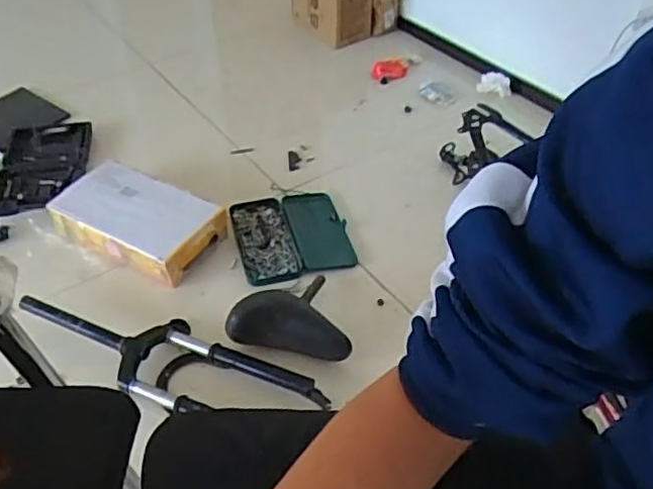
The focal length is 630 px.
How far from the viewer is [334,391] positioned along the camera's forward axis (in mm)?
1123

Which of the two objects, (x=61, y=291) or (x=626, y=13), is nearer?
(x=61, y=291)

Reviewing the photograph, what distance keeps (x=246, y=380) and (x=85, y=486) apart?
54.5 centimetres

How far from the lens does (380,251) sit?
1398 mm

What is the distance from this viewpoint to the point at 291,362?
1.154 meters

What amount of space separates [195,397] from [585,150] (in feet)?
3.148

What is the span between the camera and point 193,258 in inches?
51.97

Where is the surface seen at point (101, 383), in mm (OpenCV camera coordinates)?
(-403, 249, 1116)

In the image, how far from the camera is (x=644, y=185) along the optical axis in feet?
0.834

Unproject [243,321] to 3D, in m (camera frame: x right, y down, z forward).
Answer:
(-0.149, 0.138, 1.124)

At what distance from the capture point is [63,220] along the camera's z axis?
4.414 feet

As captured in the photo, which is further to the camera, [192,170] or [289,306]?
[192,170]

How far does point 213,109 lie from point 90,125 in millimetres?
342

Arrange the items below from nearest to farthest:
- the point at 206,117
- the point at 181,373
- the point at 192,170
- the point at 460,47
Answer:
1. the point at 181,373
2. the point at 192,170
3. the point at 206,117
4. the point at 460,47

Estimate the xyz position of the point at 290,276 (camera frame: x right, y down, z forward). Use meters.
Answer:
(-0.076, 0.067, 1.328)

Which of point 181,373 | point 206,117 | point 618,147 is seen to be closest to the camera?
point 618,147

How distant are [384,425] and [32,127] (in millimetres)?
1473

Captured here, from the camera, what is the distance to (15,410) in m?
0.596

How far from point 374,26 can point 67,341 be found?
1.505 meters

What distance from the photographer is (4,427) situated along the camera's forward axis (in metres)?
0.590

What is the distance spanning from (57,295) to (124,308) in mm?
162

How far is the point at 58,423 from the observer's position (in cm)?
59.9

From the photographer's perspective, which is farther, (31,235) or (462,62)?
(462,62)
